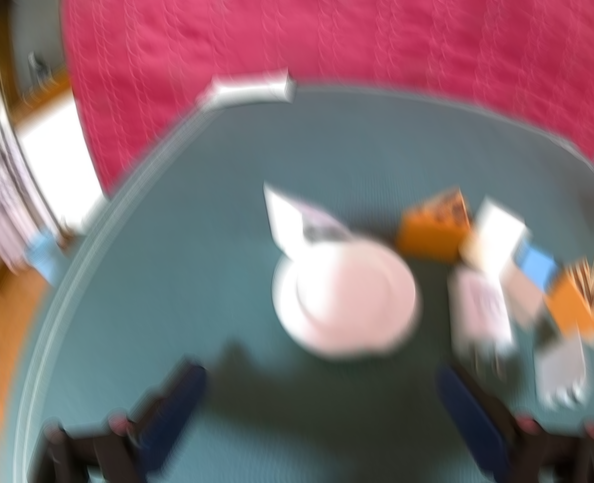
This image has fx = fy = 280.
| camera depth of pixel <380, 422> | 100 mm |
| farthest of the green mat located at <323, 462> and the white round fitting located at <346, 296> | the white round fitting |
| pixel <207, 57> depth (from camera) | 448 mm |
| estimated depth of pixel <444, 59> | 387 mm |
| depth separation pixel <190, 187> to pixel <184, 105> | 279 mm |
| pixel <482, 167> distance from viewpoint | 245 mm |
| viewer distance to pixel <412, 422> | 98 mm |
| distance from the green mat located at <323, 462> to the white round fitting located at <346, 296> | 76 mm |
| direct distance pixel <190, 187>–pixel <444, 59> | 486 mm |
